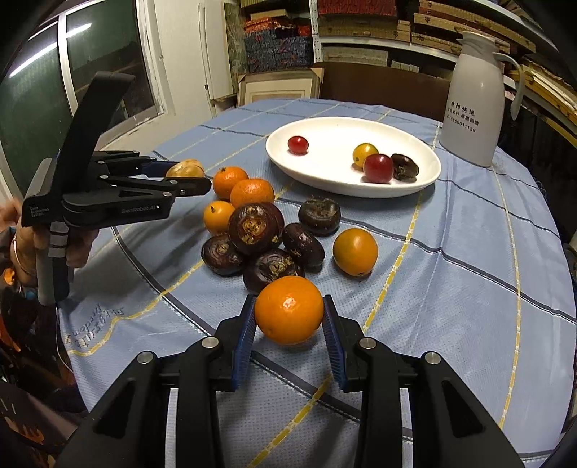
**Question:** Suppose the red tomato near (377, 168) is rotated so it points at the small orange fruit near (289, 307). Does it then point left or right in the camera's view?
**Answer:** left

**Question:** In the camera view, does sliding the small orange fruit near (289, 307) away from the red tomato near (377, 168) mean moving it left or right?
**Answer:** left

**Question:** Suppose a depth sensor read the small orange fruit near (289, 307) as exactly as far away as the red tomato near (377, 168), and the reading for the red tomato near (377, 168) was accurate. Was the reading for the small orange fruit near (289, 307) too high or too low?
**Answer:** too high

